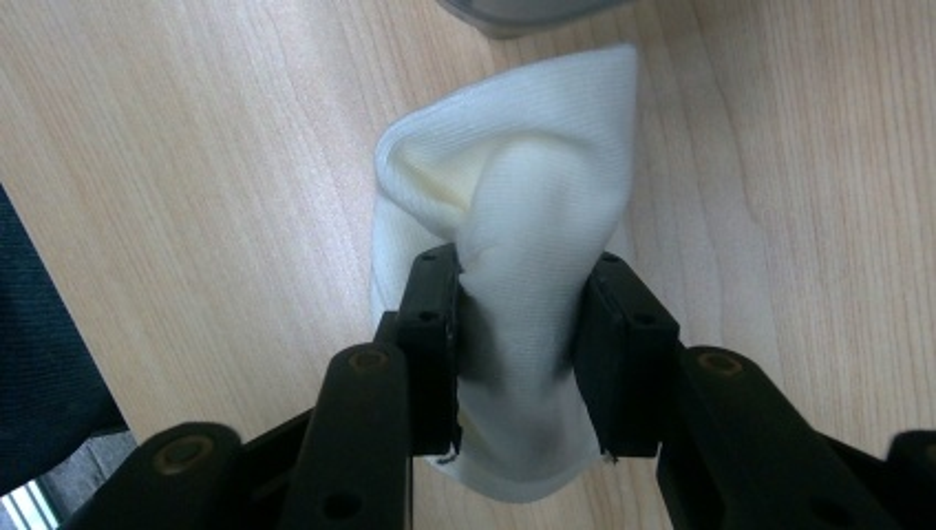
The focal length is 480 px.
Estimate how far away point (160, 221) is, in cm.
17.3
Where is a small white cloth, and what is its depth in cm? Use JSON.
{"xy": [504, 160], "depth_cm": 8.8}
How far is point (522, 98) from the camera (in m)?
0.09
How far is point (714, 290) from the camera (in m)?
0.18
